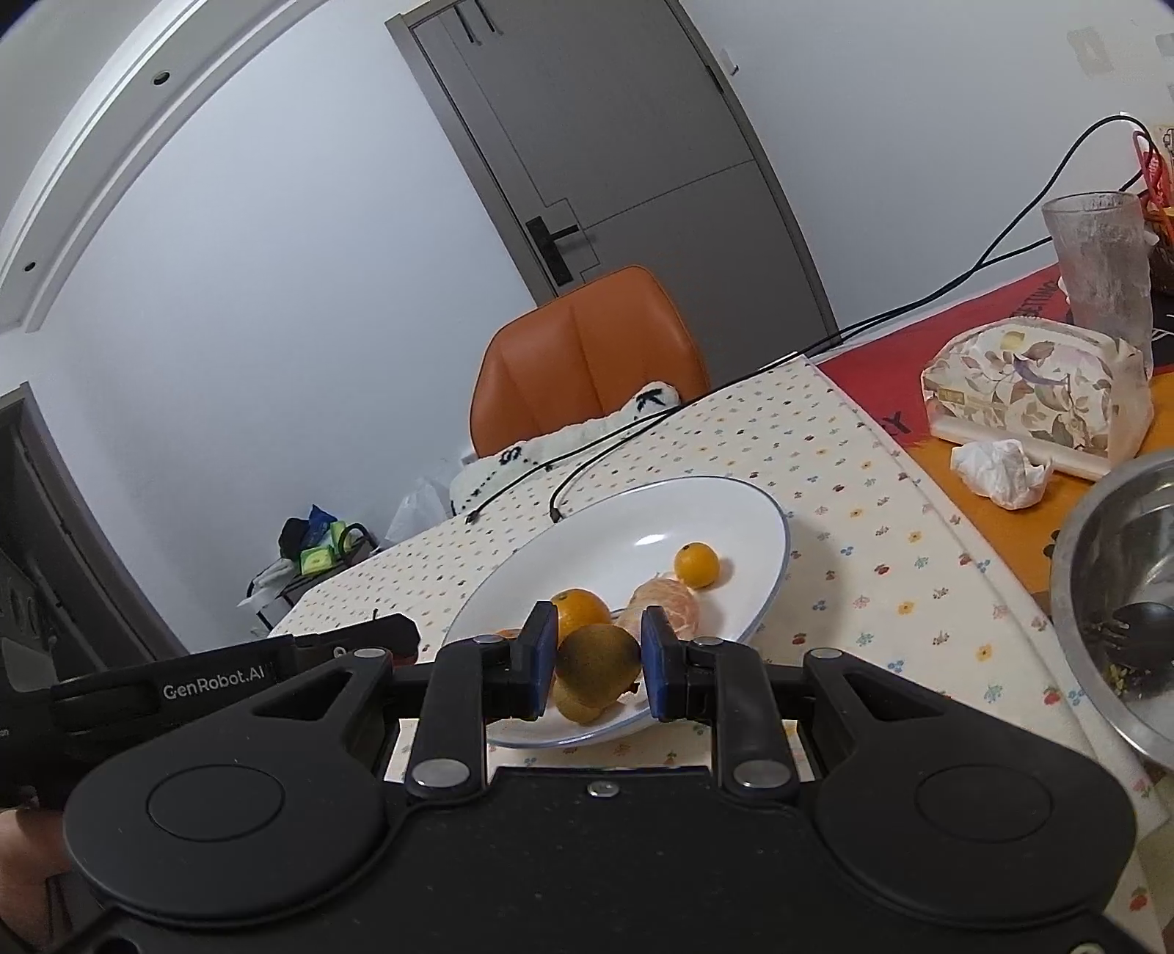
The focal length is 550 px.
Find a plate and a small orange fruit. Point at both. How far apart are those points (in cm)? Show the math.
Plate: at (613, 544), depth ≈ 36.1 cm
Small orange fruit: at (695, 564), depth ≈ 28.8 cm
Difference in the image plane ≈ 4.2 cm
Depth difference = 36.1 − 28.8 = 7.3 cm
Straight-line distance = √(difference in the image plane² + depth difference²) = √(4.2² + 7.3²) = 8.4 cm
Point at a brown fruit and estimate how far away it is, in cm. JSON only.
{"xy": [596, 664], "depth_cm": 11.9}
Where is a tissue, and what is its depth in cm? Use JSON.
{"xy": [996, 468], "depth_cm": 23.3}
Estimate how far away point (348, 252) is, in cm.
160.1
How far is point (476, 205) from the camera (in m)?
1.557
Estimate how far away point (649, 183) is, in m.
1.523
